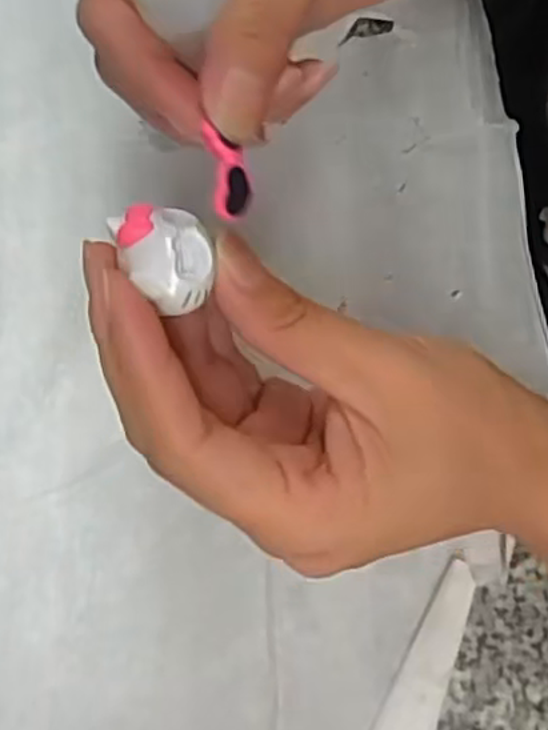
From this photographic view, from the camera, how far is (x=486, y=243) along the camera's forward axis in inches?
11.06

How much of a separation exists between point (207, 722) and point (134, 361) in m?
0.144

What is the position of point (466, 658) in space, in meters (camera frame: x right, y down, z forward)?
(0.059, 0.088, 0.281)

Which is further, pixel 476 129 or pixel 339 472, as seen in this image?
pixel 476 129

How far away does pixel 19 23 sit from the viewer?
273 mm

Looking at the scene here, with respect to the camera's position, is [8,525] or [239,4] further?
[8,525]

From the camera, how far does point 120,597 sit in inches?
10.64

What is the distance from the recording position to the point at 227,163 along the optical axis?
0.544ft

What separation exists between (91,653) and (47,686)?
0.016 m

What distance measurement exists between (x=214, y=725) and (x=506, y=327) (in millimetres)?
153

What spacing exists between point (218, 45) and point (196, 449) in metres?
0.086

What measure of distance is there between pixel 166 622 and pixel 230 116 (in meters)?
0.165

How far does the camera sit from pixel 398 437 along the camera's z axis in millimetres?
189

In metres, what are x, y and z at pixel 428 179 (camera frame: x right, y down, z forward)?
(0.053, -0.066, 0.279)

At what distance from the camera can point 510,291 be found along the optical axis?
0.921 ft

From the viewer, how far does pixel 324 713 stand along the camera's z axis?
10.70 inches

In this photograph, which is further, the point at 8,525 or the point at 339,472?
the point at 8,525

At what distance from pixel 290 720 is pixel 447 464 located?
0.388 feet

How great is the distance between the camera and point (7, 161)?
0.271 m

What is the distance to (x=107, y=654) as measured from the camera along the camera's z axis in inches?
10.58

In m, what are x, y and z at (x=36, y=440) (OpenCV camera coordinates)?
(-0.078, 0.022, 0.271)
